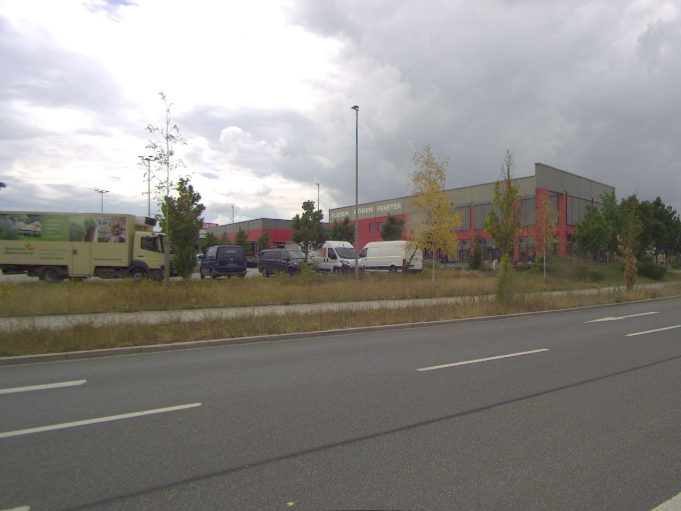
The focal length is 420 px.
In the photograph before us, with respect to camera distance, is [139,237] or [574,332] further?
[139,237]

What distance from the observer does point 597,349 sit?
705cm

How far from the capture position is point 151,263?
21.8 meters

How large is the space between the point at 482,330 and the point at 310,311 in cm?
470

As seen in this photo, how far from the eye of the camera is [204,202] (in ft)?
70.3

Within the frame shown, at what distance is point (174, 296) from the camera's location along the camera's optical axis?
1443 centimetres

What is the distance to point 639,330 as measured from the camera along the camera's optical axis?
9.10 metres

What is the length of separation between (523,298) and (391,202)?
5619 centimetres

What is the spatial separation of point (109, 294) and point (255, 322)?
6.79 meters

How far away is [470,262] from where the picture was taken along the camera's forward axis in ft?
124

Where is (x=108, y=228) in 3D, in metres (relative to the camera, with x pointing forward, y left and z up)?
(21.66, 11.44, 1.28)

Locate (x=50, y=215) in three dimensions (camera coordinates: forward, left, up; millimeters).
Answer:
(21773, 14216, 1908)

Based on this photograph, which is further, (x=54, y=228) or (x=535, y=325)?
(x=54, y=228)

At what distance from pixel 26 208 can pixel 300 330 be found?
1963 cm

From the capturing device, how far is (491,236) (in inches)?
592

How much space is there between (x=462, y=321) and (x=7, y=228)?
886 inches

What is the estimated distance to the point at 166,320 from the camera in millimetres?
10496

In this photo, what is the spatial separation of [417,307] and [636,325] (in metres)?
6.10

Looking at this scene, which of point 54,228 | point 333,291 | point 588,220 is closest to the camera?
point 333,291

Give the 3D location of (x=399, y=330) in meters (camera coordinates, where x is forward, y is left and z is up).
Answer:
(9.43, -1.35, -1.64)

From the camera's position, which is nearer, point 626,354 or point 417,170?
point 626,354

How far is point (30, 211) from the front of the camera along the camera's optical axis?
21736 mm

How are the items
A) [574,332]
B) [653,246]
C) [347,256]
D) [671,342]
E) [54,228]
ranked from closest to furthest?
[671,342] < [574,332] < [54,228] < [347,256] < [653,246]
